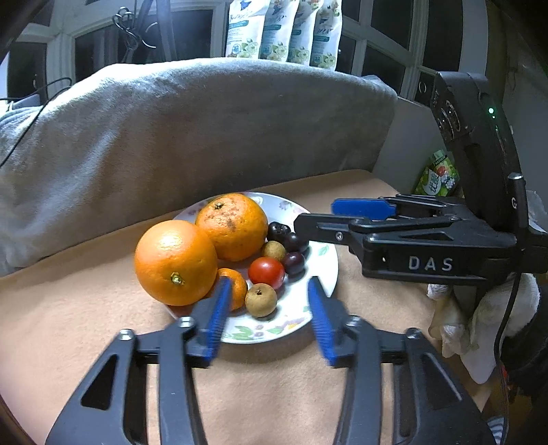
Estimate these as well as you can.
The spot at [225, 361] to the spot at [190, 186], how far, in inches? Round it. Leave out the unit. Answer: 7
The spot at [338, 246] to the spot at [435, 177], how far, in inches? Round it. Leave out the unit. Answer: 22
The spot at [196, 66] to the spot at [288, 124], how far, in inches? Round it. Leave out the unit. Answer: 5
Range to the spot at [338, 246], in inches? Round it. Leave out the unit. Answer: 10
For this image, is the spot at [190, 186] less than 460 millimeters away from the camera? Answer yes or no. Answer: yes
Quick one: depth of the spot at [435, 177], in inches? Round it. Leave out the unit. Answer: 21
